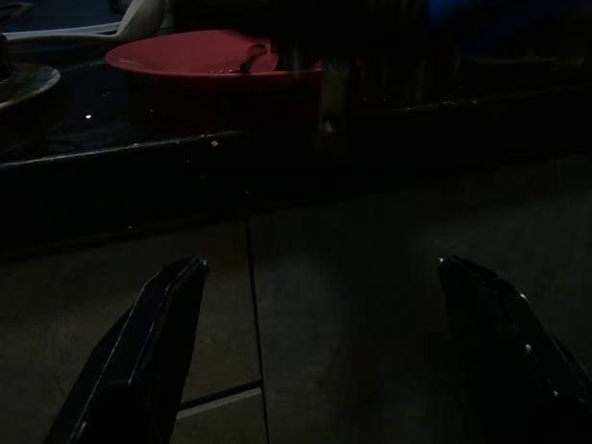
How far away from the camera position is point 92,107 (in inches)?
10.02

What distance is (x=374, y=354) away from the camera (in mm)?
392

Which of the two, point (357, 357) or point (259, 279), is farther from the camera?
point (357, 357)

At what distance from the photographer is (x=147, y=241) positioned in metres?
0.251

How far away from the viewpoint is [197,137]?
0.210 m

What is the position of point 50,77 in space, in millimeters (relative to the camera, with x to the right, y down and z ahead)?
(-173, -102, 274)

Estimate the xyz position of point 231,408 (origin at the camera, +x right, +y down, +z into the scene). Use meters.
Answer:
(-0.062, 0.177, 0.372)

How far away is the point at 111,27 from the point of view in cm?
48.1

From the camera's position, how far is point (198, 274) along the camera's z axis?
0.099 meters

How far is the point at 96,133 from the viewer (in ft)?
0.710

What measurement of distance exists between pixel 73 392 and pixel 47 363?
263 millimetres

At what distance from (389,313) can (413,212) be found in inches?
4.27

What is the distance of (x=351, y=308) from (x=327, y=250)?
0.243ft

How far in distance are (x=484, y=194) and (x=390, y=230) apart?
91 mm

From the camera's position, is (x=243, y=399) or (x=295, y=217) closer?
(x=295, y=217)

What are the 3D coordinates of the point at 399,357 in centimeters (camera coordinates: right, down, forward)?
(10.7, 14.0, 40.7)

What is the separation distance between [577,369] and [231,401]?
348mm

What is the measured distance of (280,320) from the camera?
1.088 feet

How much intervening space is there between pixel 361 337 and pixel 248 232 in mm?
173

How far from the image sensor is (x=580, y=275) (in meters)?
0.462

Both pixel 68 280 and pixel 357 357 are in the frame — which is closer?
pixel 68 280
